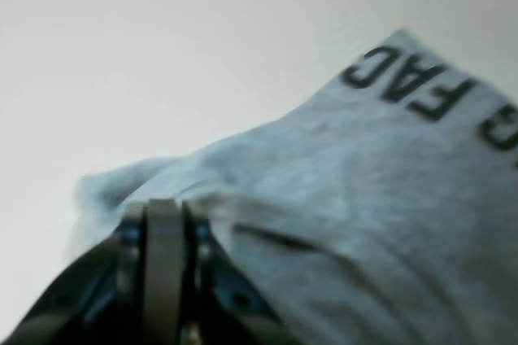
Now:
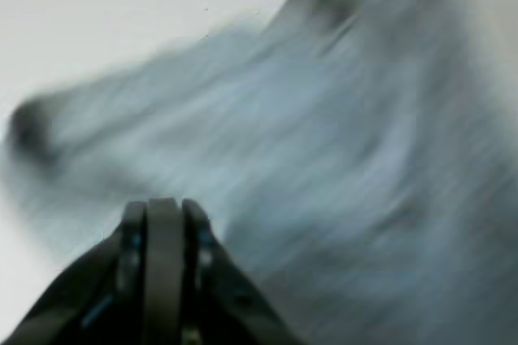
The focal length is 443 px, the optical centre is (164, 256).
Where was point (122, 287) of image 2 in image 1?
on the gripper
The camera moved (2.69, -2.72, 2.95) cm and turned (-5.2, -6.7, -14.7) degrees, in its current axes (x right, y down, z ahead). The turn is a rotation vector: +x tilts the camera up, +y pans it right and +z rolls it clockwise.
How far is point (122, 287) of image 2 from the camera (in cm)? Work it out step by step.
Match in image 1: it moves with the camera, so can't triangulate
Depth by eye: about 9.4 cm
